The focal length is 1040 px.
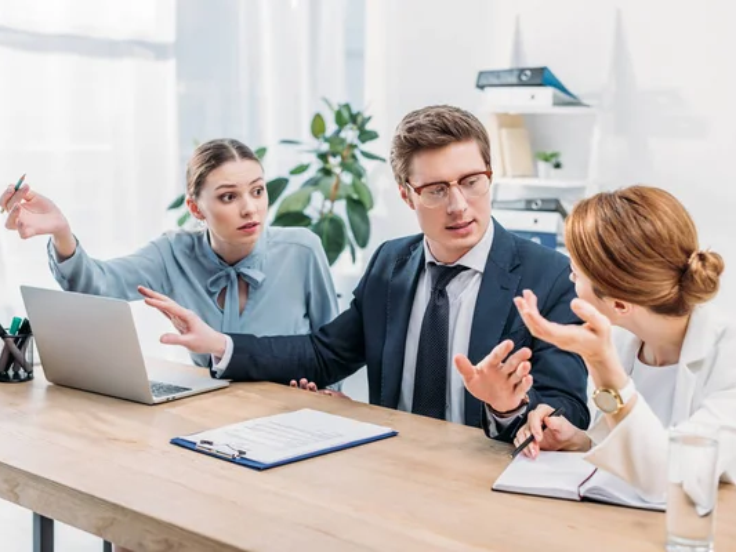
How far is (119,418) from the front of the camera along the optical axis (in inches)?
76.6

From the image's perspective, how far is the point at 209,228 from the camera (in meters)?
2.67

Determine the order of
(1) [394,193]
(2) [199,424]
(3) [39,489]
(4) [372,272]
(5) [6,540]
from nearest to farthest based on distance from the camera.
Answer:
1. (3) [39,489]
2. (2) [199,424]
3. (4) [372,272]
4. (5) [6,540]
5. (1) [394,193]

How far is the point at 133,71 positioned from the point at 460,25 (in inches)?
49.9

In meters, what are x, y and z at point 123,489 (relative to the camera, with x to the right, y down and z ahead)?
(-0.36, 0.31, 1.53)

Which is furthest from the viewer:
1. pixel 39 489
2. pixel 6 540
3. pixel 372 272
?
pixel 6 540

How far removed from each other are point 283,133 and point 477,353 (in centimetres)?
249

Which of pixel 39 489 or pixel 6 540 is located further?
pixel 6 540

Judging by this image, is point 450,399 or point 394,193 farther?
point 394,193

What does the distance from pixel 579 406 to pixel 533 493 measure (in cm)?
47

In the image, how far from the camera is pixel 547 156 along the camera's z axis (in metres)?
3.73

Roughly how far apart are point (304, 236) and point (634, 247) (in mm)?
1290

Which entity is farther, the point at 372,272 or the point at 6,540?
the point at 6,540

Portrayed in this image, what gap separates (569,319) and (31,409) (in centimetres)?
107

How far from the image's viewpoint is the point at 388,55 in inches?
170

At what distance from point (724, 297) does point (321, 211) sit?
1565mm

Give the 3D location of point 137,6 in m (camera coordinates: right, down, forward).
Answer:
(-0.84, -0.98, 3.80)

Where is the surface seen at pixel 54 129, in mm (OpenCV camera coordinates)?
(-1087, -510, 3607)

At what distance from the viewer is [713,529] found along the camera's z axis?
1.29 m

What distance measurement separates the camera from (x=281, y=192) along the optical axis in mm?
4091

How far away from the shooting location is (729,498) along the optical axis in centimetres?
151

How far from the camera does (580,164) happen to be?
148 inches

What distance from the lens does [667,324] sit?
5.53 feet
